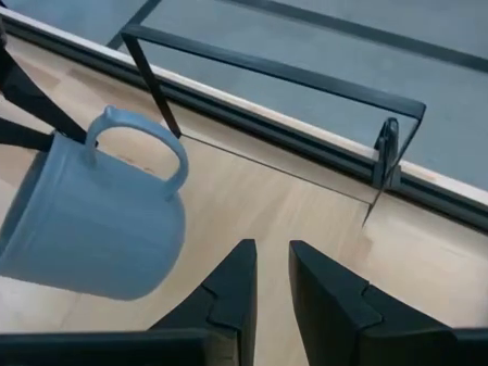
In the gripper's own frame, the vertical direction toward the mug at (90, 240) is down.
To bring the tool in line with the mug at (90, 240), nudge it left.
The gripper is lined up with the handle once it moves 7.6 cm left and 2.9 cm up.
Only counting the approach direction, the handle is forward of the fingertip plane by 8.4 cm.
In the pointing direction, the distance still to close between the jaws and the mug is 6.8 cm.
